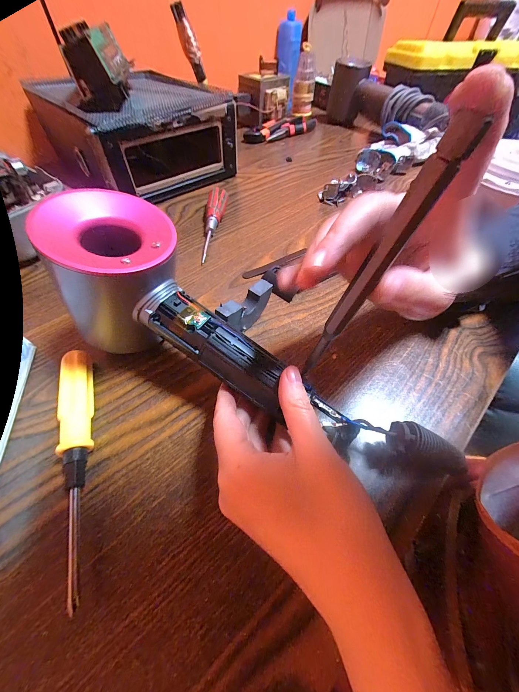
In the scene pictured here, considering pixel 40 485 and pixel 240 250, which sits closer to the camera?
pixel 40 485

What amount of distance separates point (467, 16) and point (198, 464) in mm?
908

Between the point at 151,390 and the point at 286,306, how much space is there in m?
0.15

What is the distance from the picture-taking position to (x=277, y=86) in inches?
20.95

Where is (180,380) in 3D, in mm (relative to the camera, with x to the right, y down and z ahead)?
(-65, 29, 212)

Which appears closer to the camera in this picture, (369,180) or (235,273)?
(235,273)

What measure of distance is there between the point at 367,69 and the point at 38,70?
59.4 cm

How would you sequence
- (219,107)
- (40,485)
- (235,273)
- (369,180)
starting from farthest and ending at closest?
1. (369,180)
2. (219,107)
3. (235,273)
4. (40,485)

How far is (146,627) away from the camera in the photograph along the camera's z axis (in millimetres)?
129

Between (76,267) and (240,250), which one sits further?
(240,250)

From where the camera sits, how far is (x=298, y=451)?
0.13m

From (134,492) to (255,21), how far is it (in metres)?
0.85

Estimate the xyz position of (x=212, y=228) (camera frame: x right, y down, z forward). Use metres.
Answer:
(-0.060, -0.150, 0.328)

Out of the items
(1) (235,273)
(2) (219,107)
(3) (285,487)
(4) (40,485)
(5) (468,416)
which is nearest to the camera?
(3) (285,487)

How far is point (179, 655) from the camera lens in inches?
4.90

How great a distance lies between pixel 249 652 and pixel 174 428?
0.407 ft

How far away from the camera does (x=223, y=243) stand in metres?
0.33

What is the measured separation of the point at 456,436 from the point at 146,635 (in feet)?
0.75

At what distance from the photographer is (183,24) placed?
42.6 centimetres

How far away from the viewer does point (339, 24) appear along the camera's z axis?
1.954 ft

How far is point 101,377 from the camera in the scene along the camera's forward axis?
0.21m

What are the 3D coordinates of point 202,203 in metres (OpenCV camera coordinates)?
(-0.084, -0.213, 0.382)

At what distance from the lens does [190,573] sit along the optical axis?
14.2cm
